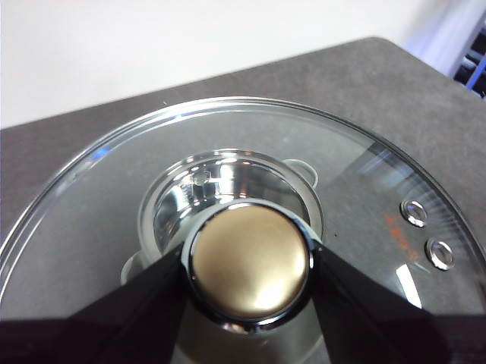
Prompt: From this vantage point, how far off is the round metal-topped knob at (x=250, y=253) (cm)? Say it as you would aloud.
Response: Ten centimetres.

Prompt: Looking at the picture, what's the actual width of the round metal-topped knob at (x=250, y=253) (cm)? Say it as you would aloud.
Response: Three centimetres.

